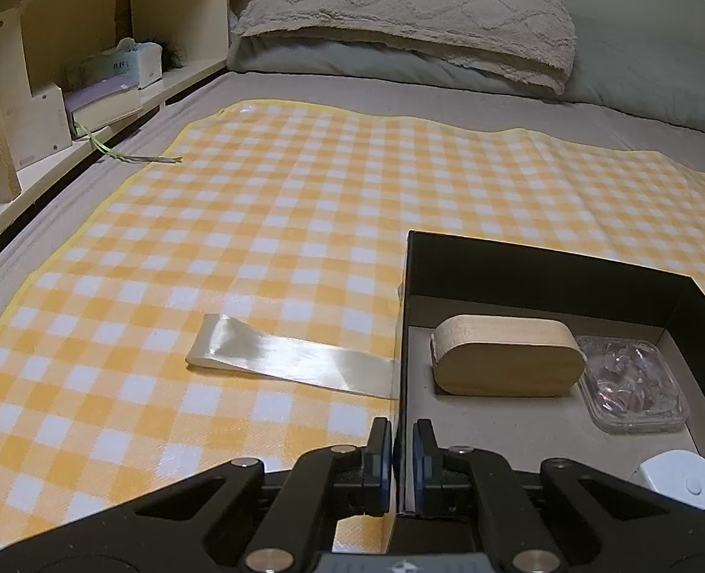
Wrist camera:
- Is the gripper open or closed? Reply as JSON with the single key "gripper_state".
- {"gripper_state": "closed"}
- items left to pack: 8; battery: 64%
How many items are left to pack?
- 8 items
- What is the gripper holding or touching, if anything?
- The side wall of the black box
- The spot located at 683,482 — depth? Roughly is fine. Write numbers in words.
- Sixteen centimetres.
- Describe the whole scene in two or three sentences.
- A yellow and white checked cloth is spread over a bed, with pillows or folded bedding at the far end and a shelf holding a few items on the left. On the cloth are a pale shiny ribbon and an open black box that holds a rounded wooden object, a clear plastic container and a white item. The dark jaws of a gripper reach in from the bottom of the view.
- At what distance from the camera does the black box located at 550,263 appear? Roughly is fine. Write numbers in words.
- Twenty-four centimetres.
